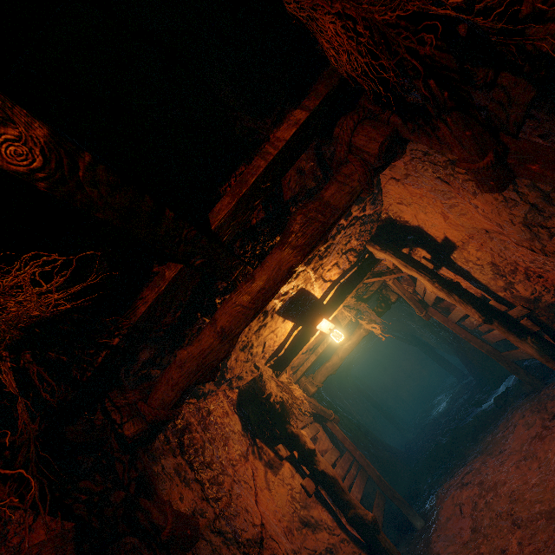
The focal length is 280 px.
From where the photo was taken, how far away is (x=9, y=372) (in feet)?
5.61

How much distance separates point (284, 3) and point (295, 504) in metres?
6.28

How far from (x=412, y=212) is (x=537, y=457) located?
4.80 meters

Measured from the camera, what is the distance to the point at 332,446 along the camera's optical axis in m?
7.59

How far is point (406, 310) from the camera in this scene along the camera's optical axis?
40.6ft

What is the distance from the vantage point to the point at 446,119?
1930 millimetres

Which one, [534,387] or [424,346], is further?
[424,346]

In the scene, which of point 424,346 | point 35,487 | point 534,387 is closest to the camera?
point 35,487

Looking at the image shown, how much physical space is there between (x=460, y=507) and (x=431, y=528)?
0.94 m

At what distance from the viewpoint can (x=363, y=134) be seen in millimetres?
2520

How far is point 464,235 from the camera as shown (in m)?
4.62

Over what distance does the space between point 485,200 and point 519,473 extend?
486 centimetres

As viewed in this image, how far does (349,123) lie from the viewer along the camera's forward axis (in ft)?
8.31

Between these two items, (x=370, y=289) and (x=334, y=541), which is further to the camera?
(x=370, y=289)

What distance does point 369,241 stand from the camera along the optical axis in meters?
6.00

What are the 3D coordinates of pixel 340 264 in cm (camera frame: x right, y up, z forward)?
(133, 27, 585)

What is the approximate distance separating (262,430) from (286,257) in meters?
4.50

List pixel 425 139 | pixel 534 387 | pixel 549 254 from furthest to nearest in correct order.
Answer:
pixel 534 387 > pixel 549 254 > pixel 425 139

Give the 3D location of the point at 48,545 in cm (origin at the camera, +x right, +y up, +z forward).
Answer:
(-163, -191, 198)

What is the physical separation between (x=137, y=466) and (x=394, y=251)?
5379 millimetres

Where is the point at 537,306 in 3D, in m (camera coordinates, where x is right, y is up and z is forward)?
(4.05, -0.45, 4.33)

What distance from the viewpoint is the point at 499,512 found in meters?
4.42

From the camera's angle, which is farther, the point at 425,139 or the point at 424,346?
the point at 424,346
